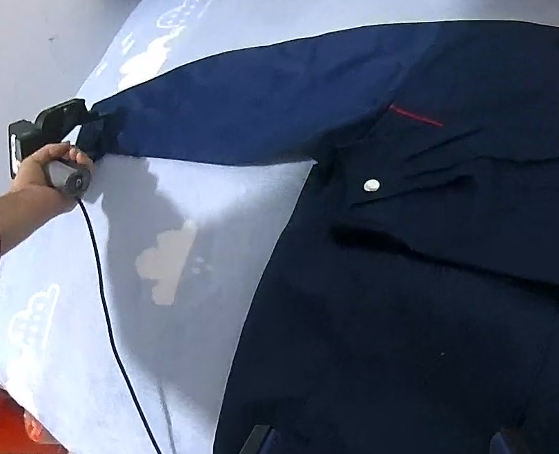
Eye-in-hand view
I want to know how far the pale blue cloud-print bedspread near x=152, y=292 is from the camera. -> 17.9in.
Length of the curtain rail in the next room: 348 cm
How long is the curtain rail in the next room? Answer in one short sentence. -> The curtain rail in the next room is 348 cm long.
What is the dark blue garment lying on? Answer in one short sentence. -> It is lying on a pale blue bedspread with a cloud print.
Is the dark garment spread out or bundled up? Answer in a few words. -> Spread out flat
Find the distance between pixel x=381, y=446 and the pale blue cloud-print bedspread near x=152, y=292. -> 11.6in.
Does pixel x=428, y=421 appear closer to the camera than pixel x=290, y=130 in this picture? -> Yes.
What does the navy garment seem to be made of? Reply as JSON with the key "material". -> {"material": "fabric"}
